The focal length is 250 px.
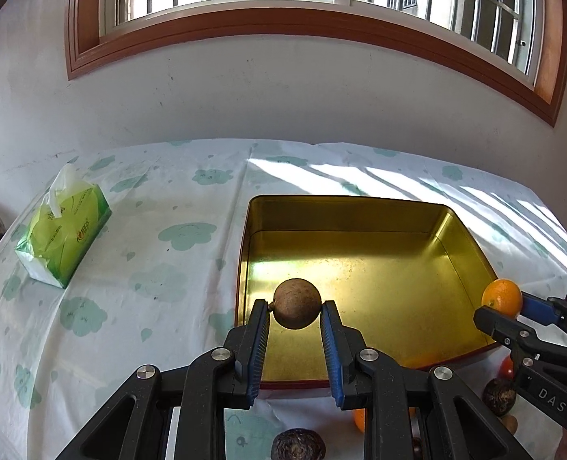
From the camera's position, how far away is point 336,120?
54.8 centimetres

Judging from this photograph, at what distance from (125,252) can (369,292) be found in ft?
0.876

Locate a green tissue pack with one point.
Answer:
[63,237]

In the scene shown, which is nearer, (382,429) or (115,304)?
(382,429)

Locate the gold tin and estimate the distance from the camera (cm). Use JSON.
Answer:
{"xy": [447, 235], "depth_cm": 25.9}

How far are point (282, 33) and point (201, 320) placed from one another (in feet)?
1.790

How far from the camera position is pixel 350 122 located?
547mm

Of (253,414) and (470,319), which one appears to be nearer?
(253,414)

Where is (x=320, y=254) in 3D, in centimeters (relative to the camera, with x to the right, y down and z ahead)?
(3.8, 2.5, 25.5)

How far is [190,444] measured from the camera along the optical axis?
36 millimetres

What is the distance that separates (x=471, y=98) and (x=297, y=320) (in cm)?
70.7

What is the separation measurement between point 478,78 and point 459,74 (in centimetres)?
6.3

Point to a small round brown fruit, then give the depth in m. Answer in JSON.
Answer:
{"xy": [296, 303], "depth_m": 0.111}

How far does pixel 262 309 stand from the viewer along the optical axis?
105 millimetres

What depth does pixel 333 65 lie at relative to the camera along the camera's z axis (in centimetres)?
46.1

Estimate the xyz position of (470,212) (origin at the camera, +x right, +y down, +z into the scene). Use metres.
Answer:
(0.310, -0.033, 0.331)

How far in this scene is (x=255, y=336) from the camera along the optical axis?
85 millimetres

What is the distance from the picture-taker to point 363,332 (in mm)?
190

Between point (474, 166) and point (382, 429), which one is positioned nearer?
point (382, 429)

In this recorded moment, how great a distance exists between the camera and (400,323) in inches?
7.72
